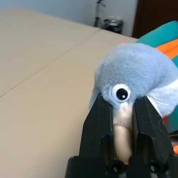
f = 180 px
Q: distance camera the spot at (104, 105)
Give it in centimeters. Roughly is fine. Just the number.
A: 10
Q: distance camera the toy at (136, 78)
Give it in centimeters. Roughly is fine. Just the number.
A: 10
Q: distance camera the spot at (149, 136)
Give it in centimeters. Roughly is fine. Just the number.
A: 8
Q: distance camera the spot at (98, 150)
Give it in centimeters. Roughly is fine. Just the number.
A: 7
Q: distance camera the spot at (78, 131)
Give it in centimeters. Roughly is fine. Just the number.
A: 39
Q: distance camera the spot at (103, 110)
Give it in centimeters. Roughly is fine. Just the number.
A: 10
